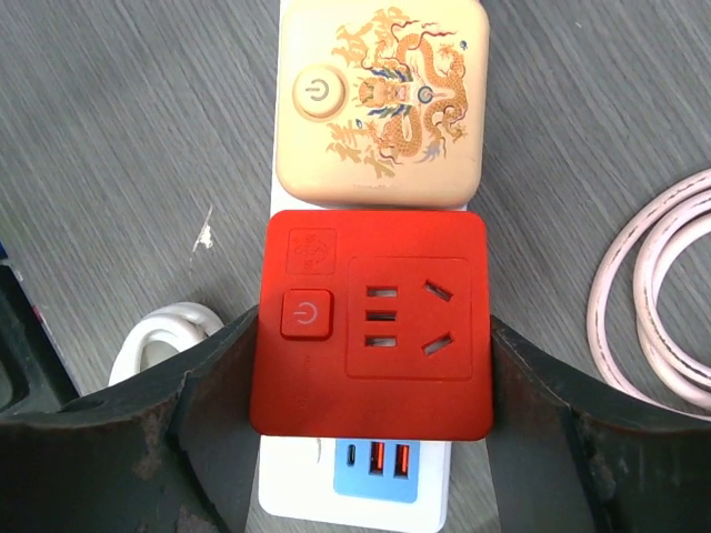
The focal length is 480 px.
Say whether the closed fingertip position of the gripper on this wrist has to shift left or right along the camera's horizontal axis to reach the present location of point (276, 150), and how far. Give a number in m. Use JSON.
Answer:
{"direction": "left", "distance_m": 0.028}

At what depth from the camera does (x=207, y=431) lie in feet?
0.31

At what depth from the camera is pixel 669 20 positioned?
0.19m

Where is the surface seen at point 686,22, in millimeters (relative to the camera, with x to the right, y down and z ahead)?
(136, -101, 188)

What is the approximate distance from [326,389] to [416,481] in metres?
0.10

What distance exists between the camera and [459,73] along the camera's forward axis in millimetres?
123

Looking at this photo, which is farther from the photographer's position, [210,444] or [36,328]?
[36,328]

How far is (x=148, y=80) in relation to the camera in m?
0.24

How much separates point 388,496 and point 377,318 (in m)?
0.10

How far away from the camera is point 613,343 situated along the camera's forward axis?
19.9 cm

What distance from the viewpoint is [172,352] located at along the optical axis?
0.21 meters

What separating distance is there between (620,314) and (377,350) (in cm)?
13.4

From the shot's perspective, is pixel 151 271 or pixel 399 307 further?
pixel 151 271

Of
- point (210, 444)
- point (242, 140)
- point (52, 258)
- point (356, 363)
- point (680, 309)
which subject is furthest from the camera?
point (52, 258)

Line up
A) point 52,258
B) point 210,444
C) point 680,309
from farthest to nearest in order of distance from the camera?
point 52,258, point 680,309, point 210,444

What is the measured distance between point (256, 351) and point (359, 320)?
1.11 inches

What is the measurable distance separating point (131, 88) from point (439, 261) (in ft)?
0.64

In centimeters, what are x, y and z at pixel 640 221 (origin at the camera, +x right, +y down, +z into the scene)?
(11.7, -1.8, 18.9)

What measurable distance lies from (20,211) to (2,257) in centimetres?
2.6

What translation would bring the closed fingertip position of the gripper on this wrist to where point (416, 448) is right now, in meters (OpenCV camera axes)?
(0.018, 0.054, 0.038)

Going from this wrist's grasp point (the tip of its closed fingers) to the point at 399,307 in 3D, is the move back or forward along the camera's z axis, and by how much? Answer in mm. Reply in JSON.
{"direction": "back", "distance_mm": 29}

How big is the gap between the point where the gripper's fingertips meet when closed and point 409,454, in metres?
0.07

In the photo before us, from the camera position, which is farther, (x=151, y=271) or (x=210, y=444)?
(x=151, y=271)

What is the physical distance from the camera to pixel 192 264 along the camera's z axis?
0.24 m

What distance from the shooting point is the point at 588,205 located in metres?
0.20

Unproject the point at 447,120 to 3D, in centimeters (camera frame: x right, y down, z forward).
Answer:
(2.4, -3.8, 12.4)

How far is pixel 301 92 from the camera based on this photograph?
12.9 cm
